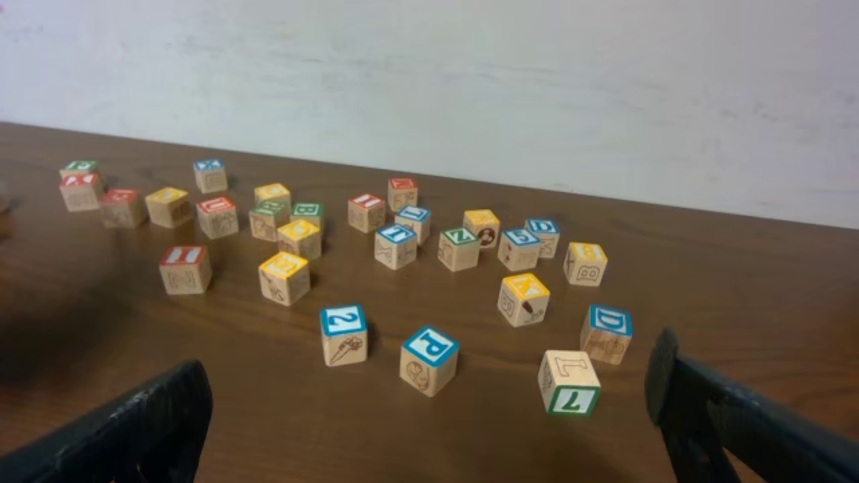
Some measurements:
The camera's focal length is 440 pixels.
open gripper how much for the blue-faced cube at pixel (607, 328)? 3.4 cm
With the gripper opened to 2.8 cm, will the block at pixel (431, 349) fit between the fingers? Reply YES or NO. NO
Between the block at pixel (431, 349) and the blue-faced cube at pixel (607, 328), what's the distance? 13.7 cm
